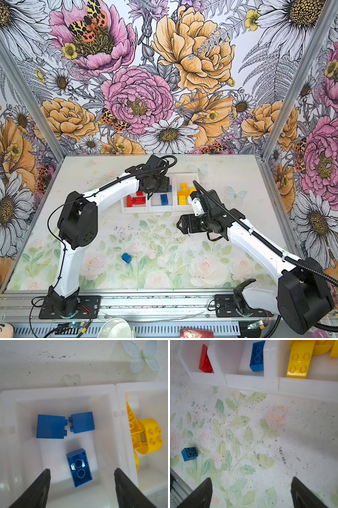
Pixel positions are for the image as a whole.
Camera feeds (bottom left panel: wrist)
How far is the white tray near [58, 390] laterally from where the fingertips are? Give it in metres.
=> Roughly 0.025 m left for the white tray near [58, 390].
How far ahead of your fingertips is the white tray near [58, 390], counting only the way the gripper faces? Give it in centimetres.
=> I'd say 4.2 cm.
